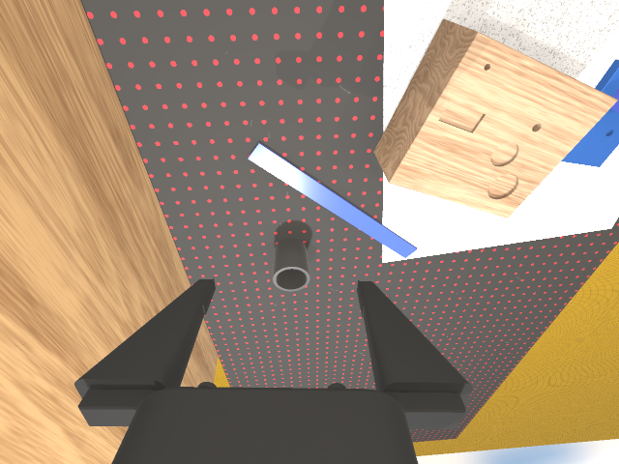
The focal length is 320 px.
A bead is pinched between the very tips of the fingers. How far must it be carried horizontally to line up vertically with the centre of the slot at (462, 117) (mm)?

148

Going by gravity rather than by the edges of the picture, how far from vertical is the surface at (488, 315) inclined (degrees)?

90

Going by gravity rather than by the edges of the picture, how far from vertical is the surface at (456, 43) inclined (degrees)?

0

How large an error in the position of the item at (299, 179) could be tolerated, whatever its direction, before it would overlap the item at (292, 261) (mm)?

62

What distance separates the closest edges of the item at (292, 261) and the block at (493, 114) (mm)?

149

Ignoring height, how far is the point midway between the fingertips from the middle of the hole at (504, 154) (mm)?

200

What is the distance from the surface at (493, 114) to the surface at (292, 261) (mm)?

251

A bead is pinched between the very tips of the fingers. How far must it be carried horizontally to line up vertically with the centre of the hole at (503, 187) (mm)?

220

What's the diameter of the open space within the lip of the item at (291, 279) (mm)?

38

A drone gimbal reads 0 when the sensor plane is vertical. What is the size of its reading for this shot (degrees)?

49

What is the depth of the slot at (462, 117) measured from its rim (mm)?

3

